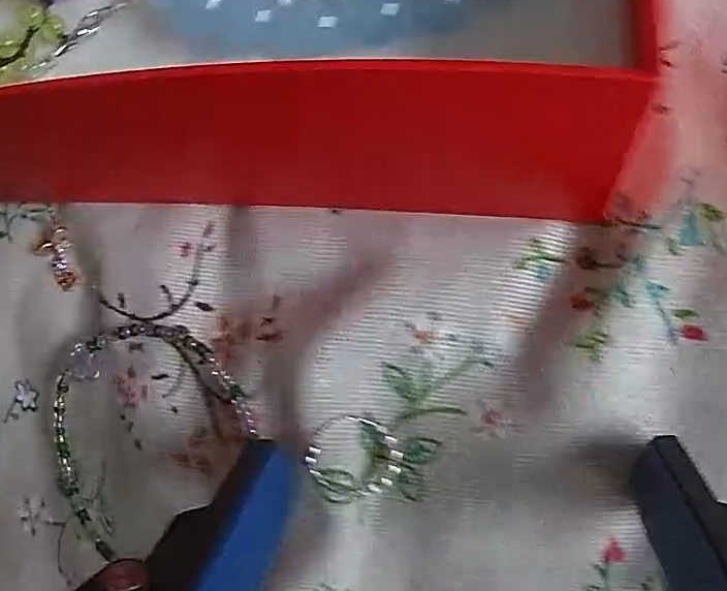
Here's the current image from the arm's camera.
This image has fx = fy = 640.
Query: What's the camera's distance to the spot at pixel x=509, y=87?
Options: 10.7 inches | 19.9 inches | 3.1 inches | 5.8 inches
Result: 3.1 inches
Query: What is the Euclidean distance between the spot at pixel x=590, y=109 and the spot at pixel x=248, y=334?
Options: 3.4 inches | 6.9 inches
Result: 3.4 inches
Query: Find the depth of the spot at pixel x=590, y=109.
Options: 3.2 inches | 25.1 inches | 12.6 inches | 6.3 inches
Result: 3.2 inches
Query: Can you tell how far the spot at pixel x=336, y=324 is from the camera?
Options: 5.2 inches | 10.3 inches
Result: 5.2 inches
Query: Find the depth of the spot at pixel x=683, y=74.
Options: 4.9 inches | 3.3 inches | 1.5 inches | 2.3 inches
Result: 4.9 inches
